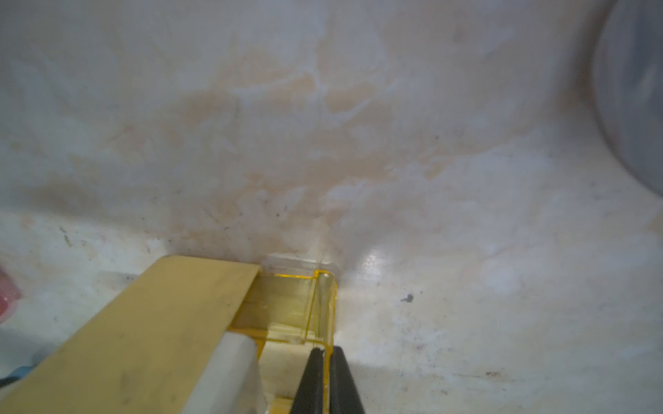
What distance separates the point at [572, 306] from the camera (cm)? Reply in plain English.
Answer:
Close to 9.2 cm.
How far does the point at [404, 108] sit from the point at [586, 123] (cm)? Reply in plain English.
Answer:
Estimated: 4.8 cm.
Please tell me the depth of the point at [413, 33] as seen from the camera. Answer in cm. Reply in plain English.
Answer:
Looks like 6.0 cm.
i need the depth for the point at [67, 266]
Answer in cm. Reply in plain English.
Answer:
It's 13.7 cm away.
